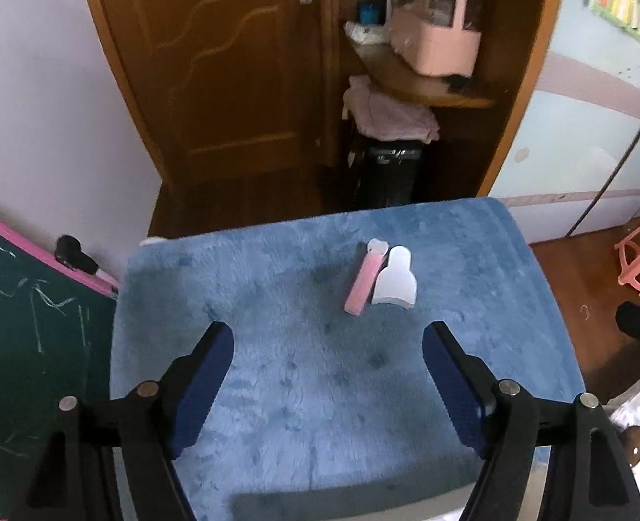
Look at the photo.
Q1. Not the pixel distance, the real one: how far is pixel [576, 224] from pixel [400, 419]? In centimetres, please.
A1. 139.1

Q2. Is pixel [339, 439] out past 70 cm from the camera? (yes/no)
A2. No.

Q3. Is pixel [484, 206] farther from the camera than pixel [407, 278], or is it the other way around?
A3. pixel [484, 206]

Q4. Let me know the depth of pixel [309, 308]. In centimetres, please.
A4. 37.7

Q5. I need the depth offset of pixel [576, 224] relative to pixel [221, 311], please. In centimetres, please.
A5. 68.0

